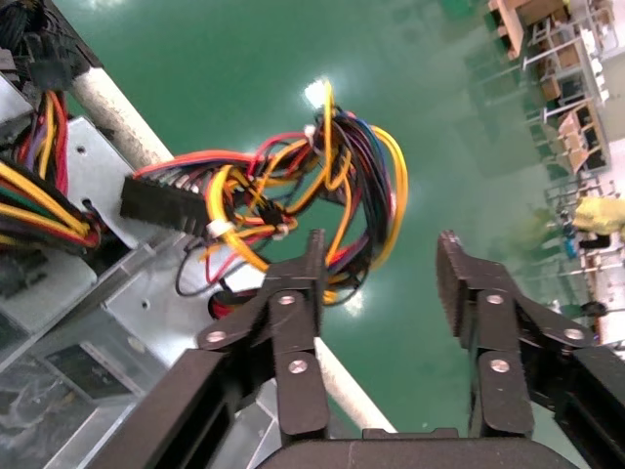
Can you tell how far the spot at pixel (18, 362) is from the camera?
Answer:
Roughly 11.7in.
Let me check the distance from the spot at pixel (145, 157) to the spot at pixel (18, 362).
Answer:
Roughly 6.4in.
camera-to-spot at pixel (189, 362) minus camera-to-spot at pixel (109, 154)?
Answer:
Roughly -5.0in.
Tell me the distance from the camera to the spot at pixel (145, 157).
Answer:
Roughly 13.3in.
